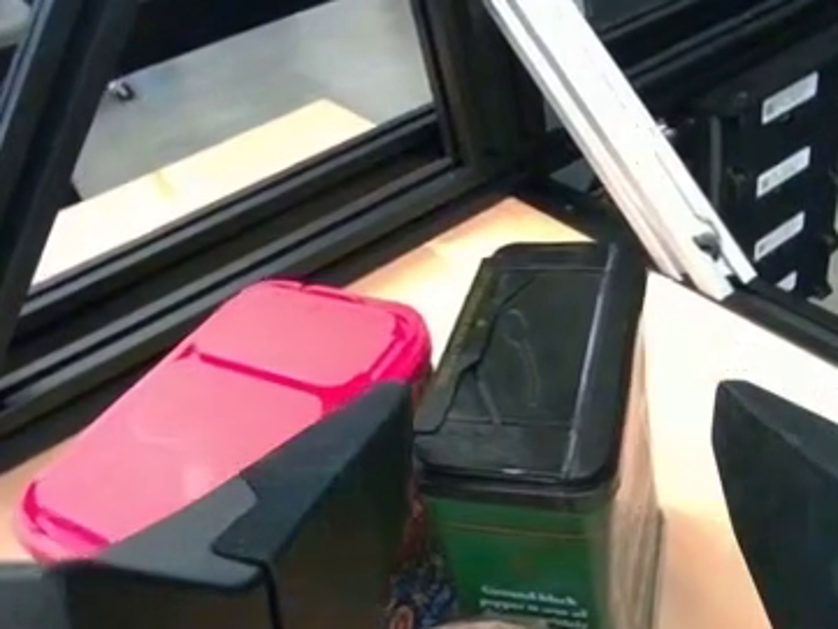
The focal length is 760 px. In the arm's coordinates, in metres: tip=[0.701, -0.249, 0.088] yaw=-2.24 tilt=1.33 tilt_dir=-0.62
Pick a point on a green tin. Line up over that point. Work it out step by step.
Green tin: at (535, 437)
Where the gripper would land: (562, 424)
Error right in the image ≈ -0.004 m
Error up in the image ≈ -0.002 m
Image right, in the arm's axes = (cos(yaw), sin(yaw)) = (cos(-2.24), sin(-2.24)) = (-0.620, -0.784)
Image up, in the arm's axes = (-sin(yaw), cos(yaw)) = (0.784, -0.620)
Move = error right × image right + error up × image up = -0.004 × (-0.620, -0.784) + (-0.002) × (0.784, -0.620) = (0.001, 0.004) m
New position = tip + move = (0.701, -0.249) + (0.001, 0.004) = (0.702, -0.245) m
Distance to move = √(0.001² + 0.004²) = 0.004 m
Lined up before the move (within 0.02 m)? 0.004 < 0.02, so yes
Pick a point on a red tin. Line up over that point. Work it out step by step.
Red tin: at (219, 425)
Where the gripper would land: (562, 424)
Error right in the image ≈ -0.058 m
Error up in the image ≈ 0.013 m
Image right, in the arm's axes = (cos(yaw), sin(yaw)) = (cos(-2.24), sin(-2.24)) = (-0.620, -0.784)
Image up, in the arm's axes = (-sin(yaw), cos(yaw)) = (0.784, -0.620)
Move = error right × image right + error up × image up = -0.058 × (-0.620, -0.784) + 0.013 × (0.784, -0.620) = (0.046, 0.037) m
New position = tip + move = (0.701, -0.249) + (0.046, 0.037) = (0.747, -0.212) m
Distance to move = √(0.046² + 0.037²) = 0.059 m
Lined up before the move (within 0.02 m)? 0.059 ≥ 0.02, so no
